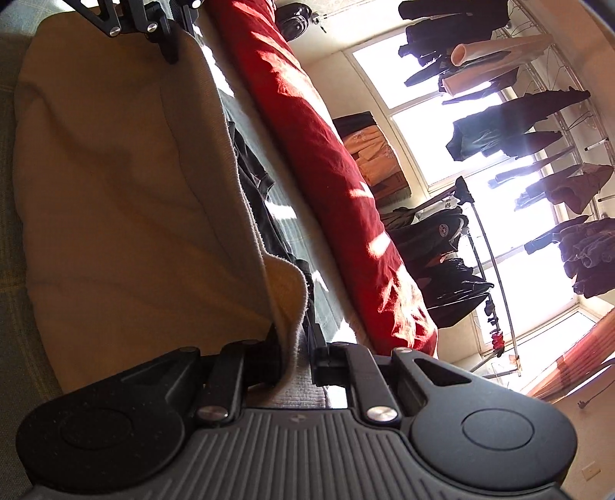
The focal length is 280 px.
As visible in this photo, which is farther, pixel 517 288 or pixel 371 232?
pixel 517 288

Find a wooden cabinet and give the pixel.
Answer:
[377, 153]

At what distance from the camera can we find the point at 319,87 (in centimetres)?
224.3

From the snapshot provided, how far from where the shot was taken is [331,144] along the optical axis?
73.5cm

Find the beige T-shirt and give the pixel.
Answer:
(127, 200)

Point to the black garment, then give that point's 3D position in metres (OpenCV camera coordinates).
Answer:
(261, 200), at (-0.049, -0.088, 0.384)

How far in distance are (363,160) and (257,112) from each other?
117.0cm

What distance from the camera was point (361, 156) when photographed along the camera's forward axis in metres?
1.689

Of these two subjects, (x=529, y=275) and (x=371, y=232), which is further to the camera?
(x=529, y=275)

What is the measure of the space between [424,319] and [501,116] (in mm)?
1537

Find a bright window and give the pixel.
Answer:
(426, 136)

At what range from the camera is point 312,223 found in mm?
659

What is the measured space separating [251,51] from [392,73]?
206.7 centimetres

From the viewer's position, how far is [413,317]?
0.814m

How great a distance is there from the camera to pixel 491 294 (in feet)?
6.409

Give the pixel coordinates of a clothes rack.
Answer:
(491,262)

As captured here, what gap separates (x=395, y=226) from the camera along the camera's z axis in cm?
185.2

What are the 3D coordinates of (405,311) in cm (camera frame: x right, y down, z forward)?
(30.6, 13.2, 76.8)

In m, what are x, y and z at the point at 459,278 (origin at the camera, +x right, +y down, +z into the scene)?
(1.179, 0.098, 1.861)

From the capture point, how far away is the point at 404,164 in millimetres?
2201

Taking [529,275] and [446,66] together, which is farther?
[529,275]

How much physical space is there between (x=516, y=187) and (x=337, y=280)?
1.997 meters
